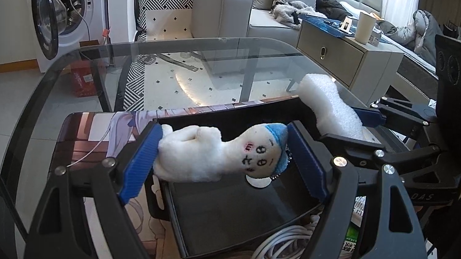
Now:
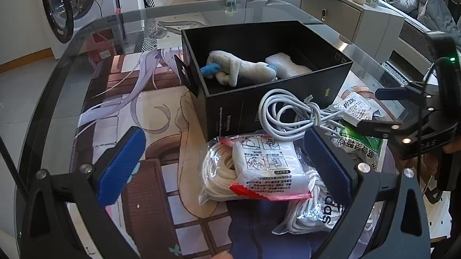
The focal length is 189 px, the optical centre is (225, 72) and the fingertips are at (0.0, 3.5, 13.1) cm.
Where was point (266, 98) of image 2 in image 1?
[265, 245]
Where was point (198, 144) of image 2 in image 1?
[176, 257]
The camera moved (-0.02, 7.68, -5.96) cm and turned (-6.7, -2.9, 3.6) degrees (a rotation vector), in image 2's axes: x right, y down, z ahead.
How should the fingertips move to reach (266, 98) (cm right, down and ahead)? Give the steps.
Same point in image 1: (265, 245)
Lens distortion: too large to triangulate
Depth by eye ≈ 14.7 cm
Right of the camera = (x - centre x) · depth / focal length = (266 - 225) · 14.7 / 189 = 3.2 cm
Down from the camera = (y - centre y) · depth / focal length = (98 - 72) · 14.7 / 189 = 2.0 cm
Offset = (right, down, depth) - fingertips = (3.2, 2.0, 14.7) - (0.0, 3.5, 13.1) = (3.2, -1.5, 1.6) cm
Between the fingers? no
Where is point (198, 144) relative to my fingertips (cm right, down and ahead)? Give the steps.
Same point in image 1: (176, 257)
Lens distortion: too large to triangulate
Depth by eye ≈ 18.2 cm
Right of the camera ≈ -2.7 cm
Down from the camera ≈ 7.4 cm
Offset = (right, down, depth) - fingertips = (-2.7, 7.4, 18.2) - (0.0, 3.5, 13.1) = (-2.7, 3.9, 5.1) cm
Between the fingers? no
